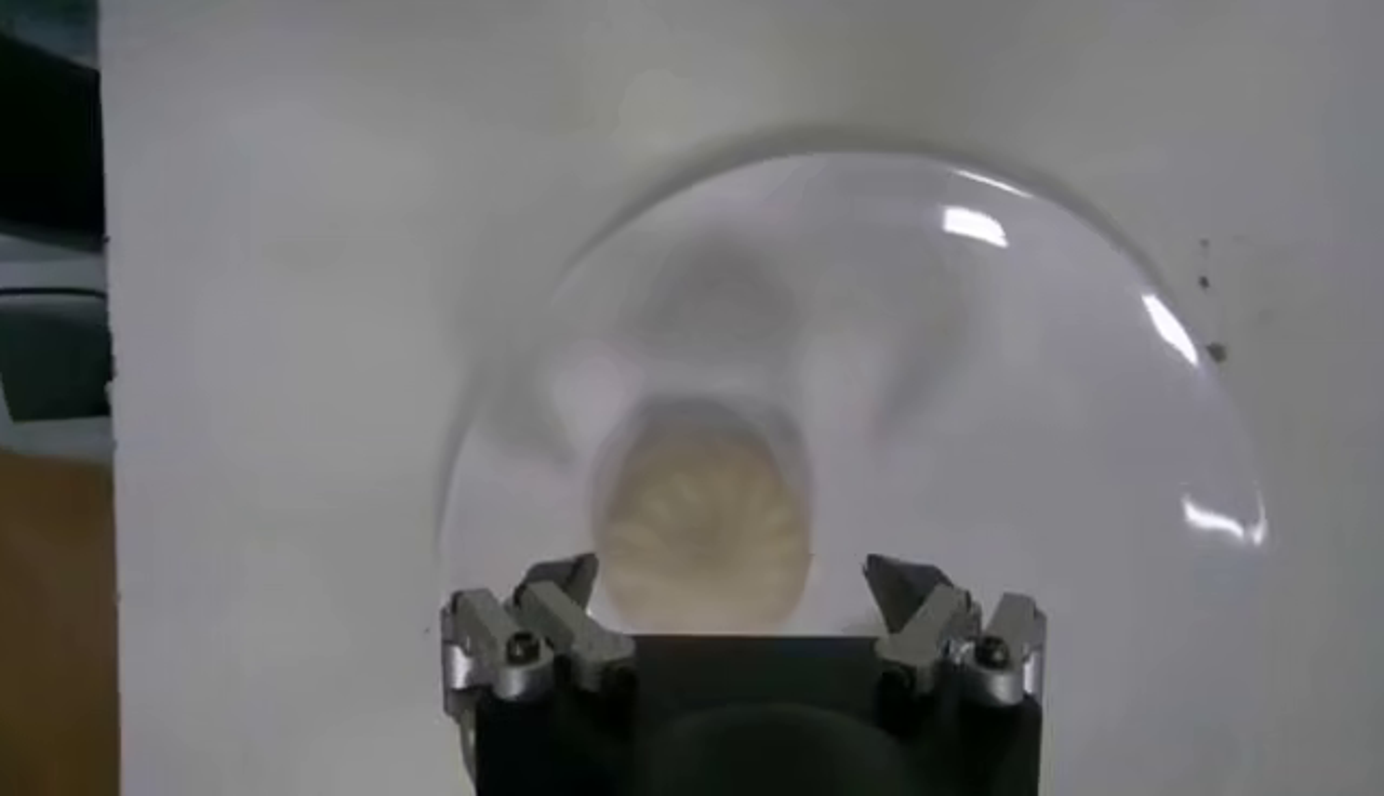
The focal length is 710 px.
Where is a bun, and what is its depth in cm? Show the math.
Location: (703, 522)
Endpoints: (595, 524), (807, 524)
Size in the image = 807 − 595 = 212 px
Real size ≈ 8.0 cm
Depth = focal length × real size / size in the image = 710 × 8.0 / 212 = 26.8 cm
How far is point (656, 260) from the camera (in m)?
0.261
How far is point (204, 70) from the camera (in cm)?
26.8
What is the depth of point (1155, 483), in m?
0.267
